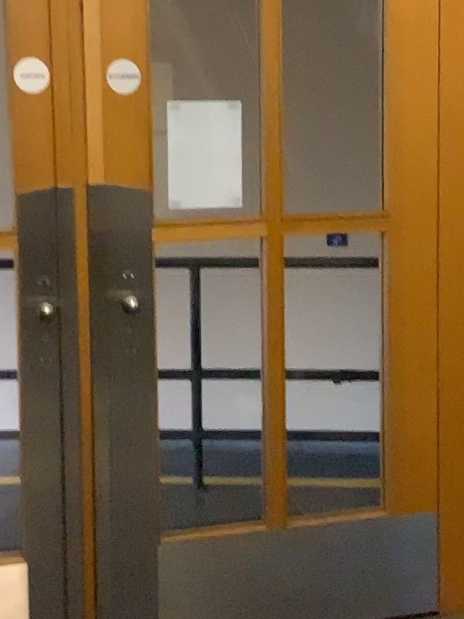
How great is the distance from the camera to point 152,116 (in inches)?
122

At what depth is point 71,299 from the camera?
3.11 meters

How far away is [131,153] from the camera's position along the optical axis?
308 centimetres

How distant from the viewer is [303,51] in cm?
489

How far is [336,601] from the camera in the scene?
344 centimetres

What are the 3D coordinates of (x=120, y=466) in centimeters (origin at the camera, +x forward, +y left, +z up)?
(321, 30, -43)

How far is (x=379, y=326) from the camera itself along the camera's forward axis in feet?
11.2

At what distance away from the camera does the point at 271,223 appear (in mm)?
3204

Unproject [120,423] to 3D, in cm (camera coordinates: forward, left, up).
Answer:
(319, 30, -31)

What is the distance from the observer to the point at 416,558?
348cm

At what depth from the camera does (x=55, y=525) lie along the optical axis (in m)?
3.19

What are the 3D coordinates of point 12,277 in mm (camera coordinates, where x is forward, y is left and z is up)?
(3052, 578, 85)
